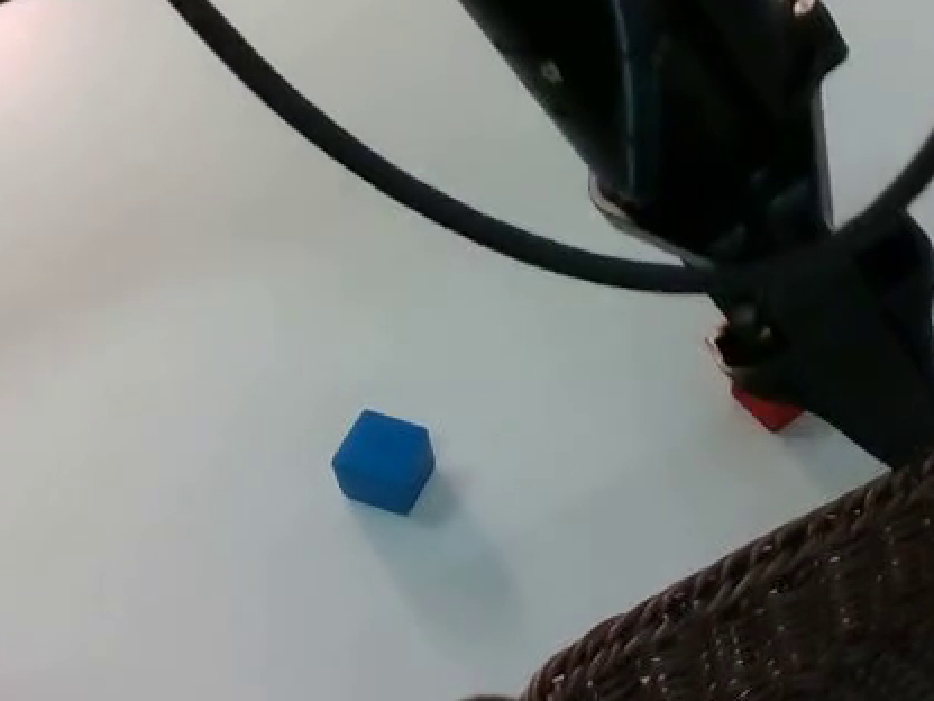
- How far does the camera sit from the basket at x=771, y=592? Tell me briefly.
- Close to 18 inches.
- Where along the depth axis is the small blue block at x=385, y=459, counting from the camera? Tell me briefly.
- It's about 21 inches away.
